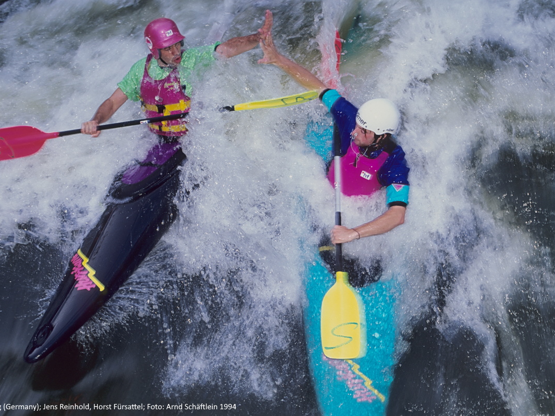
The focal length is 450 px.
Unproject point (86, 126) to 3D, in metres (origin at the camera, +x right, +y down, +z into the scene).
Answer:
(-1.32, -0.56, 3.07)

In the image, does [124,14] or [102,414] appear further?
[124,14]

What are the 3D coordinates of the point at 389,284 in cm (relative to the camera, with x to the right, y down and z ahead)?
(77, 52, 308)

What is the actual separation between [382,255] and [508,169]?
157 centimetres

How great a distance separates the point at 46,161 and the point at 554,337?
13.9 feet

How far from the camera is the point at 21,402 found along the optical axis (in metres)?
2.99

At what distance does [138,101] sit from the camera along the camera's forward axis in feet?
11.7

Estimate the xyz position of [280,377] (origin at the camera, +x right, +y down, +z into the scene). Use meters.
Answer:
(0.02, 1.20, 3.15)

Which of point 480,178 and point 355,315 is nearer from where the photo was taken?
point 355,315

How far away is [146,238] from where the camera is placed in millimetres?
3107

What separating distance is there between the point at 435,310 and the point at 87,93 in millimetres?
3397

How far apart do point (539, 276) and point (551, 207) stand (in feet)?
2.17

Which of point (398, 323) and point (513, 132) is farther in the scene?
point (513, 132)

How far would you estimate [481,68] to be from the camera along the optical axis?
401 centimetres

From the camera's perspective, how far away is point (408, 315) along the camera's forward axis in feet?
10.2

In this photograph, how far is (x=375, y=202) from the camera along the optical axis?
3150 millimetres

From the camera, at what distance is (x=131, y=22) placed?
4.39 metres

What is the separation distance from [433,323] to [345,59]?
227 centimetres

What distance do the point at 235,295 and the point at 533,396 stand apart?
7.59 ft

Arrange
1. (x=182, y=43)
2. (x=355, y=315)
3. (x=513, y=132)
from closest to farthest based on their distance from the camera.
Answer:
(x=355, y=315)
(x=182, y=43)
(x=513, y=132)

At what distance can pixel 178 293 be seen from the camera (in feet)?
10.8

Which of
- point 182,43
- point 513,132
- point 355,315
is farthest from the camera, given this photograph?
point 513,132

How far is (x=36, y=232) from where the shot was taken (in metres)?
3.39
